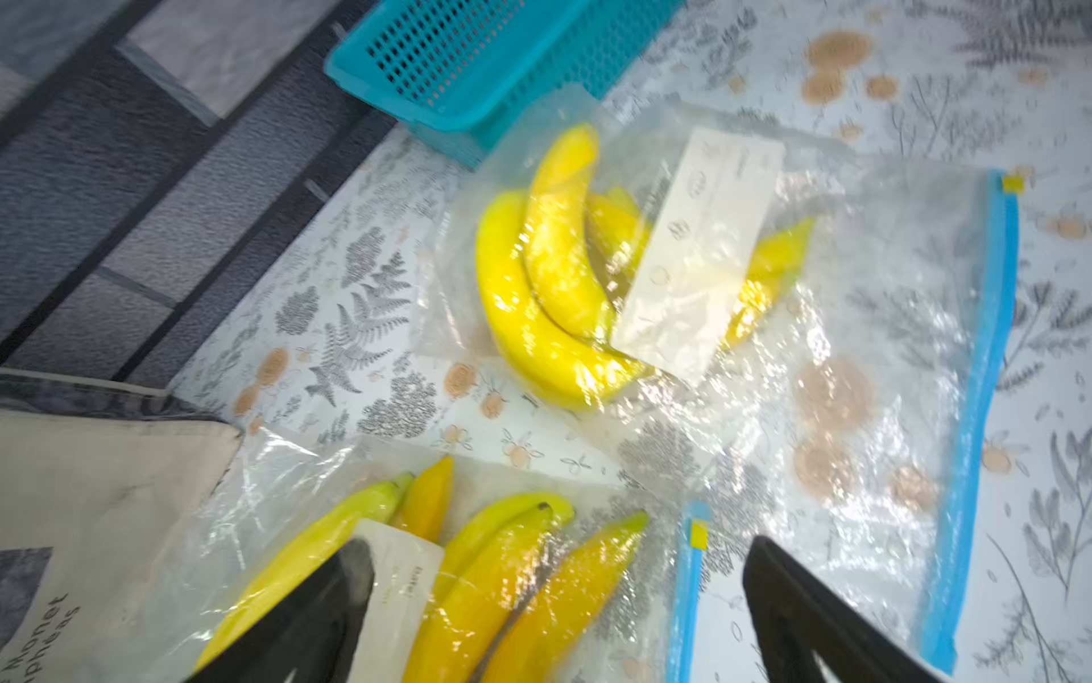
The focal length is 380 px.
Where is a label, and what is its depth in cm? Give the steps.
Location: (691, 274)
Opposite edges: (655, 366), (746, 136)
Apparent span = √((746 − 655)² + (366 − 136)²) = 247 px
Real span ≈ 13.4 cm
Depth = focal length × real span ÷ apparent span = 380 × 13.4 ÷ 247 = 20.6 cm
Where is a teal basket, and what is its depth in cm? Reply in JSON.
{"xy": [453, 65], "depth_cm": 46.6}
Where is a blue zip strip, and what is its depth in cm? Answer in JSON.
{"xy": [999, 283], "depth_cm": 21.7}
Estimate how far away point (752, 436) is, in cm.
22.9
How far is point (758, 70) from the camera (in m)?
0.337
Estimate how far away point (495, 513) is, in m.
0.229
